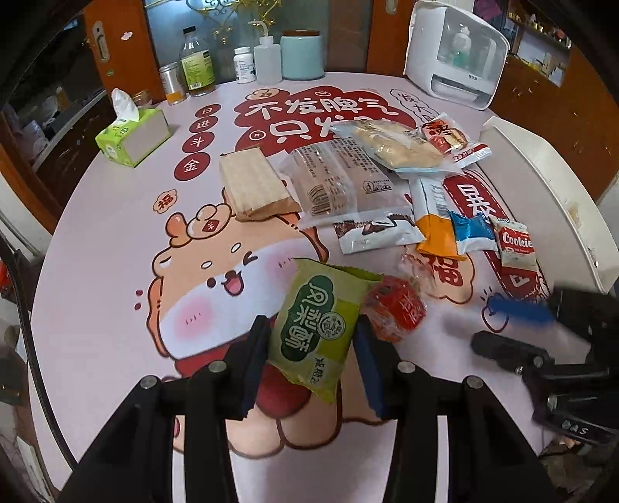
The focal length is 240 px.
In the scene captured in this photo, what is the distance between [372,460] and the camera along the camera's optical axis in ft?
0.42

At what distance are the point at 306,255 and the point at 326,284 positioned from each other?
0.10m

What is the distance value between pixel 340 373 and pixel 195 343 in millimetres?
127

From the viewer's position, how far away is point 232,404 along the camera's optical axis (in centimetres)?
6.4

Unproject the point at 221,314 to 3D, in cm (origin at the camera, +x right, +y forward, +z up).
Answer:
(-7.2, 18.5, -4.3)

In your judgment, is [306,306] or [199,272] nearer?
[306,306]

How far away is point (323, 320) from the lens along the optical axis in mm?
112

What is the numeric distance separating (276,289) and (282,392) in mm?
84

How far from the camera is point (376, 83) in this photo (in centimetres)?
46.4

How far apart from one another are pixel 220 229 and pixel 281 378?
153 millimetres

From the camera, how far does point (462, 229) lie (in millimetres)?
202

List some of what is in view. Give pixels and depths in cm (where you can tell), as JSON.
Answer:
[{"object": "teal canister", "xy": [302, 53]}, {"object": "Cookie packet", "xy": [517, 243]}, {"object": "tissue box", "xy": [131, 135], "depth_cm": 25.6}, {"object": "white appliance", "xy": [457, 53]}, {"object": "green snack packet", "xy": [317, 332], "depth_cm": 11.0}, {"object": "red wrapped sweet", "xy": [394, 309], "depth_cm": 15.5}]

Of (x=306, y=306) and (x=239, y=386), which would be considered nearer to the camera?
(x=239, y=386)

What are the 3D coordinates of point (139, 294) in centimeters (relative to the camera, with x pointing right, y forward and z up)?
(-16.6, 19.0, -3.2)

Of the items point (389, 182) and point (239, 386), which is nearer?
point (239, 386)

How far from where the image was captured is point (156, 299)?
0.620 ft

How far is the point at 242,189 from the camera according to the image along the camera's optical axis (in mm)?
235

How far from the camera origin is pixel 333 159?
216 mm
